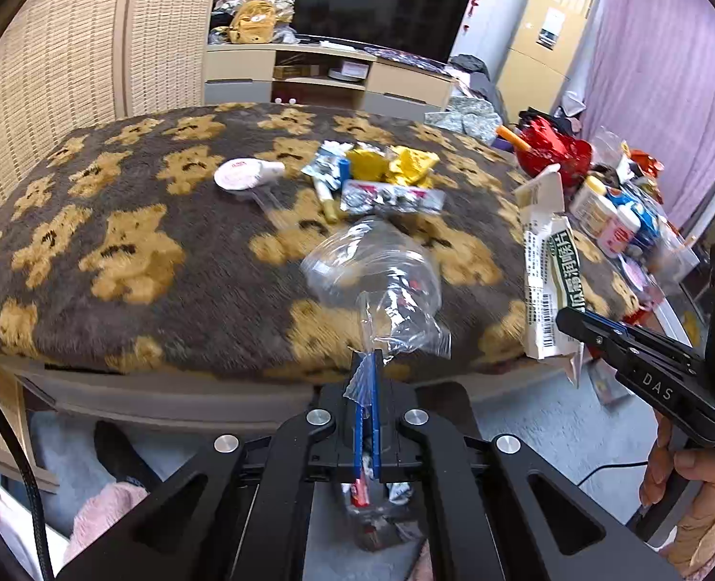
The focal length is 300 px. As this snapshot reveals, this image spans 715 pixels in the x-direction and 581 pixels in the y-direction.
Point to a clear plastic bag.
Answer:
[377, 273]

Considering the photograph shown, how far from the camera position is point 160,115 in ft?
1.38

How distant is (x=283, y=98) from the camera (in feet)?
4.48

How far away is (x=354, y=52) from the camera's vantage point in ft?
3.88

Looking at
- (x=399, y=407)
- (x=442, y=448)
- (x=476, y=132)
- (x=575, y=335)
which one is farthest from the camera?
(x=476, y=132)

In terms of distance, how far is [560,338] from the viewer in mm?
172

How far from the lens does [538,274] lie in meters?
0.18

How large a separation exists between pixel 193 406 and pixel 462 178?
1.745 ft

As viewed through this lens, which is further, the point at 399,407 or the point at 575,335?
the point at 575,335

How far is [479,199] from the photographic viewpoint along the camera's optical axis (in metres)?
0.40

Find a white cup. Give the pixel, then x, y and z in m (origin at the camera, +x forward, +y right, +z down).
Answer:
(246, 173), at (0.287, -0.122, -0.126)

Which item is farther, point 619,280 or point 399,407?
point 619,280

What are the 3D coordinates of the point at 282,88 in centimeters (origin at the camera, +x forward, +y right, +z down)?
(131.6, -42.3, -110.5)

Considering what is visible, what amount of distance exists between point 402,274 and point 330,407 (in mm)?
98

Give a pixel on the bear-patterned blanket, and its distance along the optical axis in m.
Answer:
[143, 245], 0.218 m

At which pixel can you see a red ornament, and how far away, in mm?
(555, 151), 502 mm

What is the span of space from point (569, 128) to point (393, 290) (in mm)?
2151

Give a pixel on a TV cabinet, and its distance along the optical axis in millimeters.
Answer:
(329,79), 1316 millimeters

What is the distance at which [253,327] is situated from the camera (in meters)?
0.20

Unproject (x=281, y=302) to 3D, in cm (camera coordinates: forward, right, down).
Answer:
(21.6, -5.7, 0.9)

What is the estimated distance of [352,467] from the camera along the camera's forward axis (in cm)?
6.7

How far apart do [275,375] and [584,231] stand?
62.7 cm
